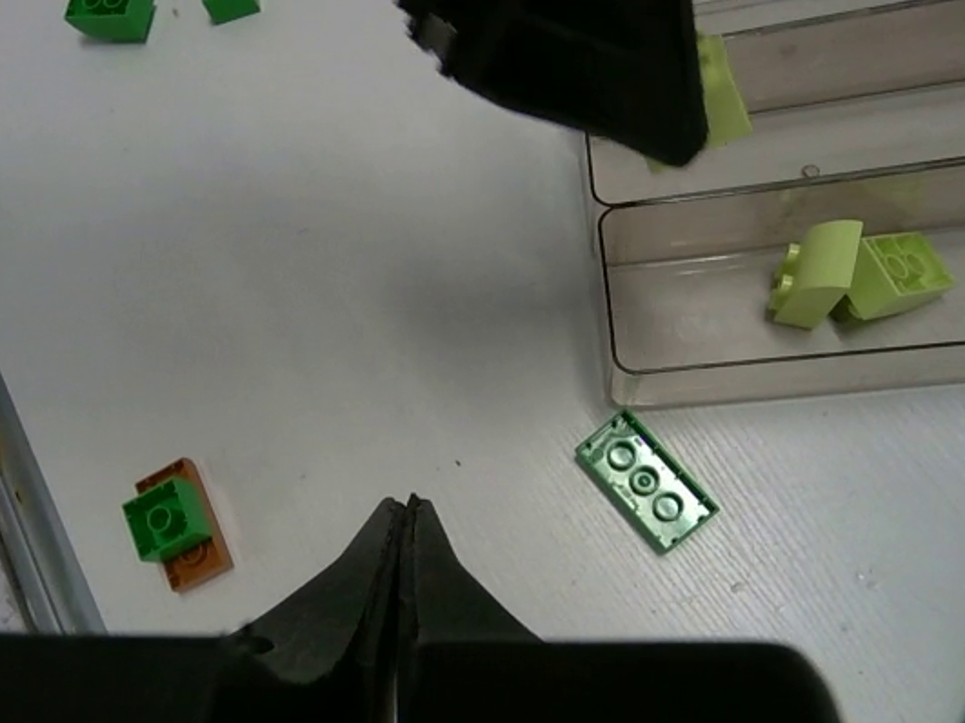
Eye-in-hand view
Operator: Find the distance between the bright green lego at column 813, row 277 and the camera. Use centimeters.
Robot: 30.7 centimeters
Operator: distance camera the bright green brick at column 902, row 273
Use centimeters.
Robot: 31.7 centimeters
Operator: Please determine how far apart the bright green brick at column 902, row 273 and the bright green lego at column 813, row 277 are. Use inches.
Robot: 1.9 inches
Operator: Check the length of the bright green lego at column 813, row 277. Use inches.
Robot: 2.0 inches
